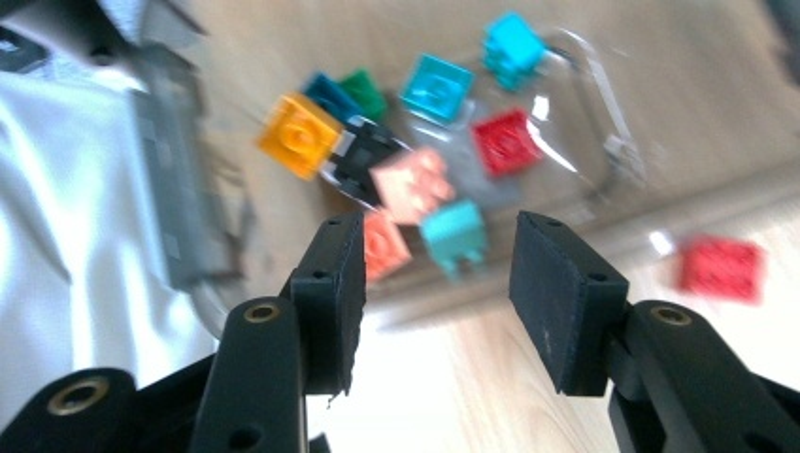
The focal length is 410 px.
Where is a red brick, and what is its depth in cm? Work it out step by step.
Position in the image: (723, 270)
Opposite edges: (716, 300), (725, 238)
Size in the image = √((725 - 716)² + (300 - 238)²) = 63 px
Physical size ≈ 3.4 cm
Distance = focal length · physical size / size in the image = 410 · 3.4 / 63 = 22.1 cm
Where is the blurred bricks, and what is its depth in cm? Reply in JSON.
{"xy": [412, 185], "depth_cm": 21.9}
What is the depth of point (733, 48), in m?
0.250
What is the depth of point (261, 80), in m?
0.293
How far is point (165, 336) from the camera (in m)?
0.269
